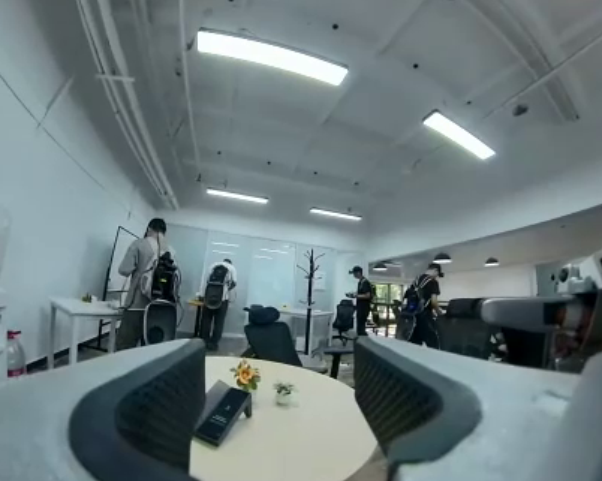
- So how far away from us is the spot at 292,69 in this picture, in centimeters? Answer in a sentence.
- The distance from the camera to the spot at 292,69 is 156.9 centimeters.
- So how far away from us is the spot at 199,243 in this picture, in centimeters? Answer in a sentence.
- The distance from the camera to the spot at 199,243 is 506.1 centimeters.
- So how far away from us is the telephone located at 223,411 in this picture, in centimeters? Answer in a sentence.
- The distance from the camera to the telephone located at 223,411 is 53.2 centimeters.
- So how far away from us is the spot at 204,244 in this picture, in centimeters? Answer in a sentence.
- The distance from the camera to the spot at 204,244 is 509.5 centimeters.
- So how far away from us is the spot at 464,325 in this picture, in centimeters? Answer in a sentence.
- The distance from the camera to the spot at 464,325 is 173.4 centimeters.
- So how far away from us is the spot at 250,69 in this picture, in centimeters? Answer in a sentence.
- The distance from the camera to the spot at 250,69 is 248.4 centimeters.
